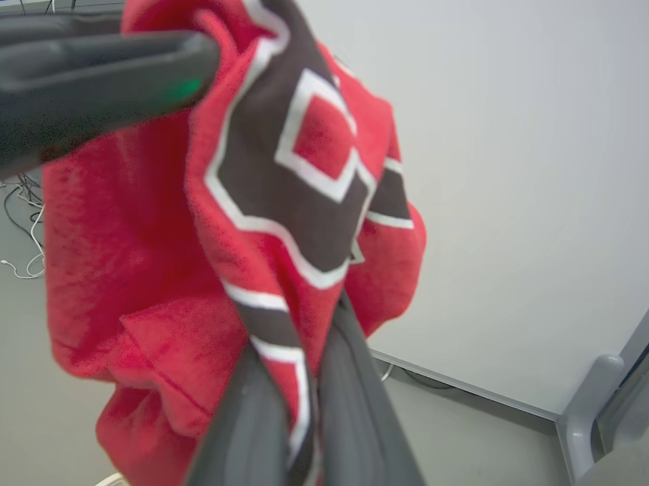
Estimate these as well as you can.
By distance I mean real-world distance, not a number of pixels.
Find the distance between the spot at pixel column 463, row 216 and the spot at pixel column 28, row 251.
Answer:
135.0 cm.
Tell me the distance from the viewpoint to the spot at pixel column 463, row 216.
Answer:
55.5 cm.
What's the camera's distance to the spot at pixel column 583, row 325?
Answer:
55.1 cm.
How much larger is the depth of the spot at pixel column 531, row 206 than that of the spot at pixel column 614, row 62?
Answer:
10.0 cm.
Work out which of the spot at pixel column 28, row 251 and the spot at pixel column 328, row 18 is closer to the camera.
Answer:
The spot at pixel column 328, row 18.
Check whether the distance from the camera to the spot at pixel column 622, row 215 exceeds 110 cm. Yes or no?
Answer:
No.
